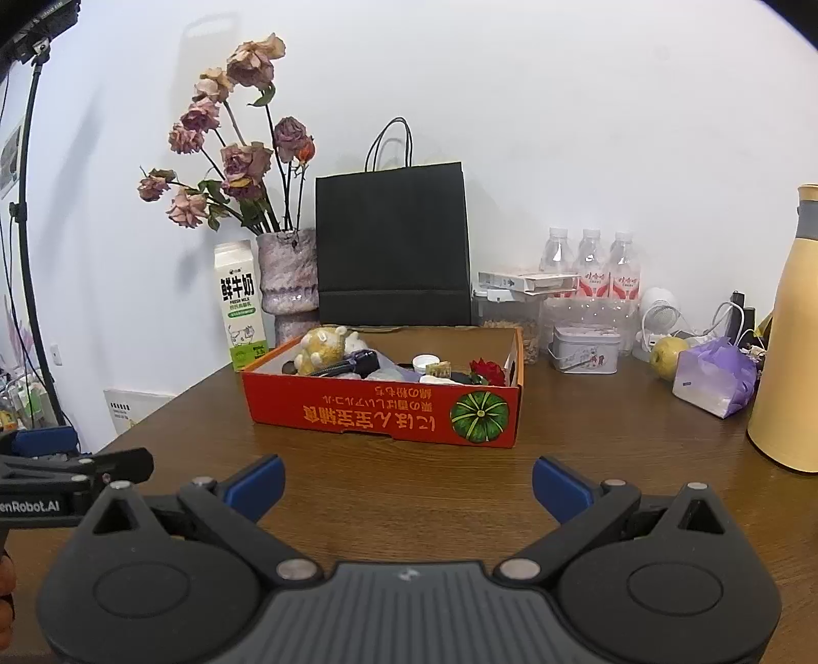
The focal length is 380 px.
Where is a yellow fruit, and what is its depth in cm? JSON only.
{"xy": [665, 351], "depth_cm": 47.9}
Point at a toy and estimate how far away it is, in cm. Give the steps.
Location: (322, 344)
Endpoints: (313, 329), (328, 364)
Size in the image = √((328 − 313)² + (364 − 329)²) = 38 px
True size ≈ 5.2 cm
Distance from the camera = focal length × true size / size in the image = 380 × 5.2 / 38 = 52.0 cm
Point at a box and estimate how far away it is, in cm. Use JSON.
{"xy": [404, 411], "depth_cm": 38.9}
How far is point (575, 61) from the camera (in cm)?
48.1
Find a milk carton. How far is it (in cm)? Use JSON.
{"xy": [236, 282], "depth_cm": 60.1}
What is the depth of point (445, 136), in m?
0.594
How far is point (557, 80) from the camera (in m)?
0.507
